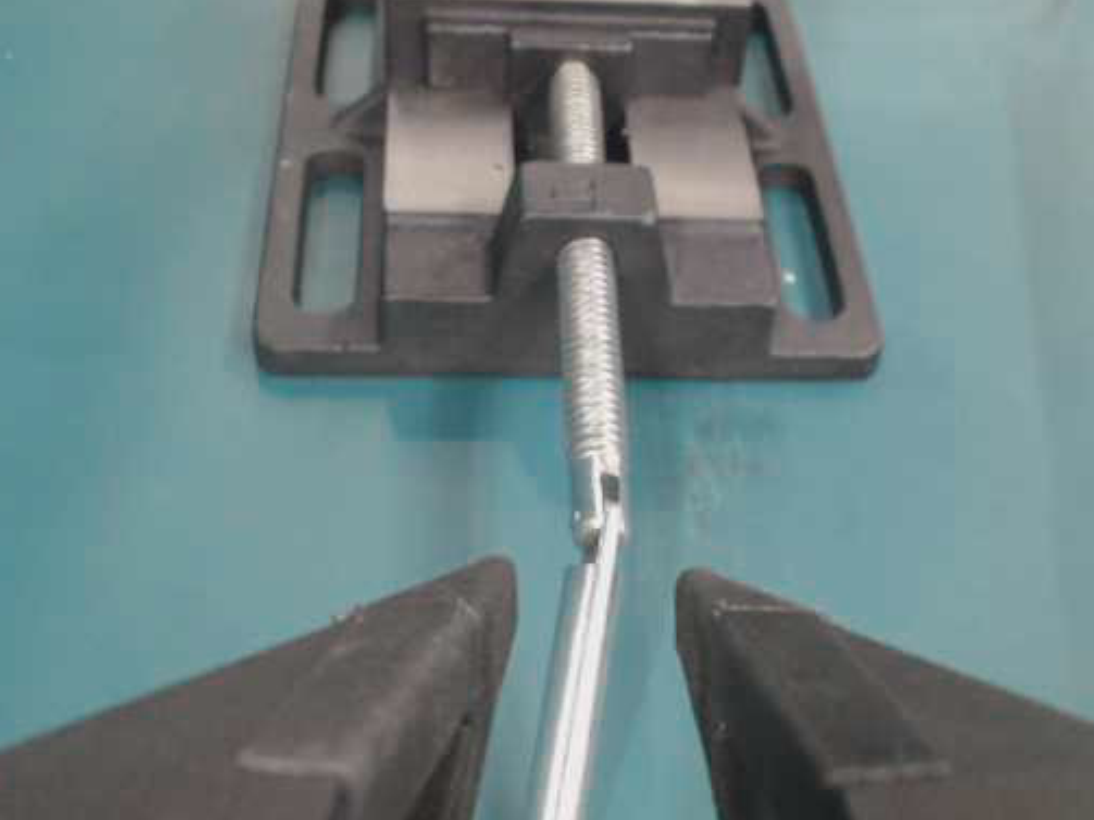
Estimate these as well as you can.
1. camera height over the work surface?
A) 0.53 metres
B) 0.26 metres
B
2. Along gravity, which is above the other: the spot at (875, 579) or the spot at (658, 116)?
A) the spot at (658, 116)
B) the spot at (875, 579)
A
